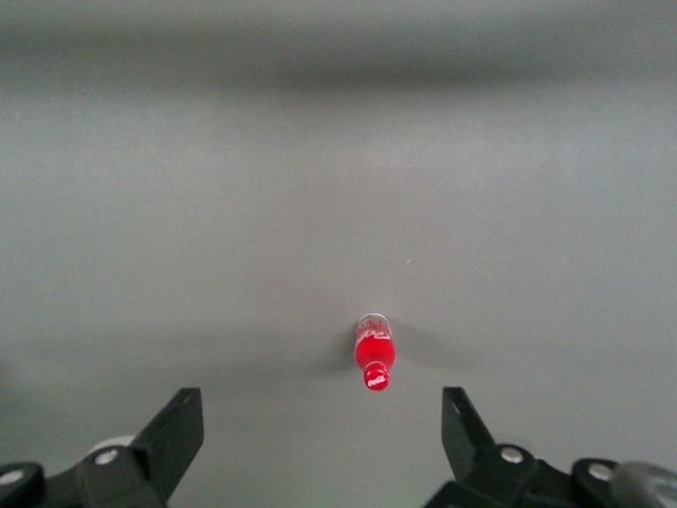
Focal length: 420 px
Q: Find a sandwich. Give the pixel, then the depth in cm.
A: not in view
Q: Give me the range from the camera to point <121, 195>. Use cm. No need to be exact.
A: approximately 62 cm
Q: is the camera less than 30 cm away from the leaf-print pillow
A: can't see any leaf-print pillow
Q: Give a pixel on the bottle, and its distance along the optical axis in cm.
A: <372, 358>, 52 cm
